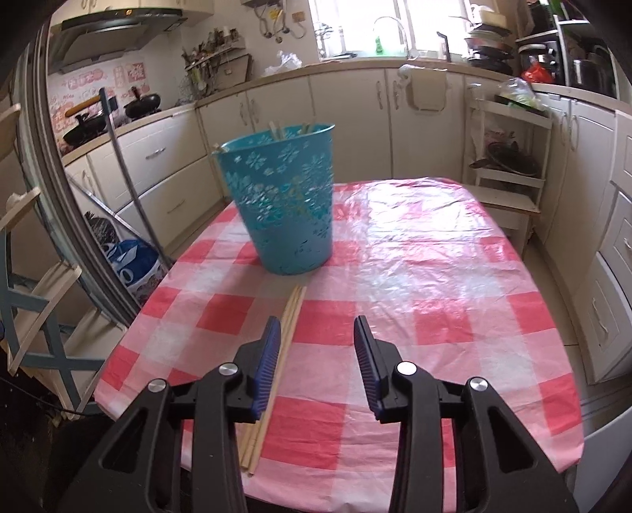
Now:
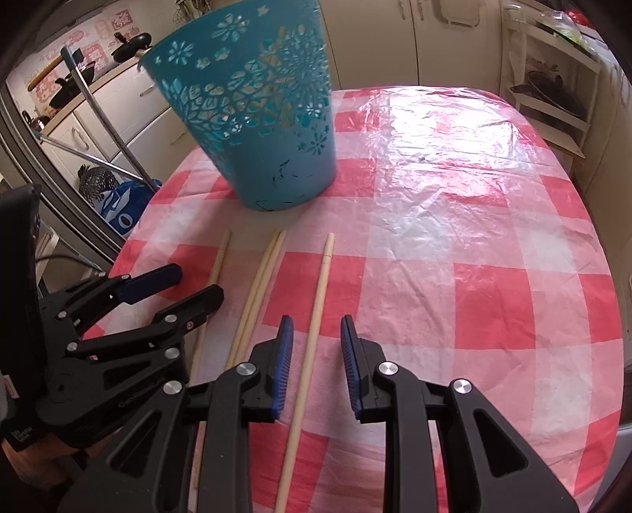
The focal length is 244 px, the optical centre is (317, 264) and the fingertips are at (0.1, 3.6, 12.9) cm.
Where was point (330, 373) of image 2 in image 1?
[335, 372]
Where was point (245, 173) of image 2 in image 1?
[278, 247]
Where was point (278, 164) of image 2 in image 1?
[300, 242]
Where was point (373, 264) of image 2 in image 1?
[361, 304]
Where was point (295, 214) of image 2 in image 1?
[306, 276]
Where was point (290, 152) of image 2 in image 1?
[308, 235]
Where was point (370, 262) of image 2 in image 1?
[359, 303]
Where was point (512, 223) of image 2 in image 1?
[453, 273]
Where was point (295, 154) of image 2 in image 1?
[311, 237]
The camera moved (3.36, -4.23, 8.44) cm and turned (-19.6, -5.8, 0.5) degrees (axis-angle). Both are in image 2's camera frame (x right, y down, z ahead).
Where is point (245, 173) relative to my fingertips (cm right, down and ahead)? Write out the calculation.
In image 1: (278, 247)
Lens distortion: too large to triangulate
Estimated depth: about 16.1 cm
Right of the camera: about -5.2 cm
Down from the camera: about -6.5 cm
From the fingertips = (right, down, depth) - fingertips = (-5.2, -6.5, 16.1) - (0.1, 3.6, 12.9) = (-5.3, -10.1, 3.2) cm
Between the fingers? no
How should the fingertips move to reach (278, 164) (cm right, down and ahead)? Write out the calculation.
In image 1: (300, 242)
Lens distortion: small
Without the rotation = (300, 242) rotated by (19.6, 5.8, -0.5) degrees = (324, 152)
Shift in x = 324 - 278 = 46 px
Pixels from centre = 324 - 317 = 7 px
Depth = (focal length * move right - pixels from centre * move ahead) / shift = (244 * 3.36 - 7 * 8.44) / 46 = (819.84 - 59.08) / 46 = 760.76 / 46 = 16.5 cm
Right of the camera: about -2.9 cm
Down from the camera: about -7.3 cm
From the fingertips = (right, down, depth) - fingertips = (-2.9, -7.3, 16.5) - (0.1, 3.6, 12.9) = (-3.0, -10.9, 3.6) cm
Between the fingers? no
